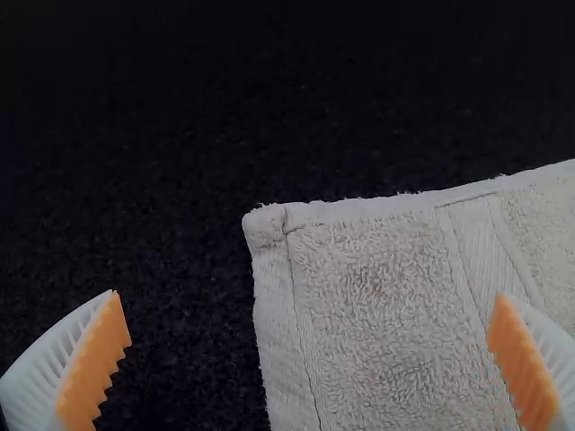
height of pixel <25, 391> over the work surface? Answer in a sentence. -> It's 0.040 m up.
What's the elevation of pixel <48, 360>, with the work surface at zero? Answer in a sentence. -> It's 0.034 m up.
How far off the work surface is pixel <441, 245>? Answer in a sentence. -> Its height is 0.000 m.
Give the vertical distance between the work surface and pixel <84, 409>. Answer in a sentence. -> It's 0.029 m up.
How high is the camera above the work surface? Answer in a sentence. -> It's 0.129 m up.
